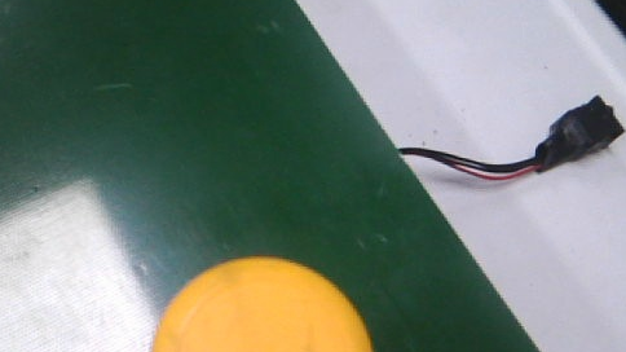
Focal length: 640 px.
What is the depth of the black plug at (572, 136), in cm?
29.1
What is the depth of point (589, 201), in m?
0.284
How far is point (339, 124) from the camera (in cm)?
20.5
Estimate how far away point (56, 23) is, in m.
0.208
